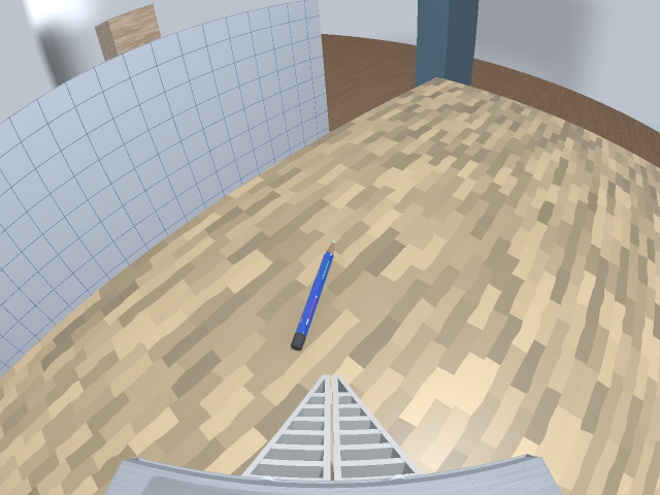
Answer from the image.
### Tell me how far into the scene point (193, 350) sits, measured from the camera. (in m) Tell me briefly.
The distance from the camera to point (193, 350) is 0.229 m.

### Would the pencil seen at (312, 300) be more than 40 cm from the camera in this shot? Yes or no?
No

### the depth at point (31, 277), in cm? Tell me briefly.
Point (31, 277) has a depth from the camera of 45.5 cm.

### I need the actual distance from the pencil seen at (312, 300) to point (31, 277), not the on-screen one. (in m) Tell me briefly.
As the crow flies, the pencil seen at (312, 300) to point (31, 277) is 0.604 m.

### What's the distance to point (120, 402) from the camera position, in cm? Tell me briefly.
Measured from the camera, point (120, 402) is 19.7 cm away.

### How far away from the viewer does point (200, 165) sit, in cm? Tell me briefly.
Along the camera's viewing axis, point (200, 165) is 68.0 cm out.

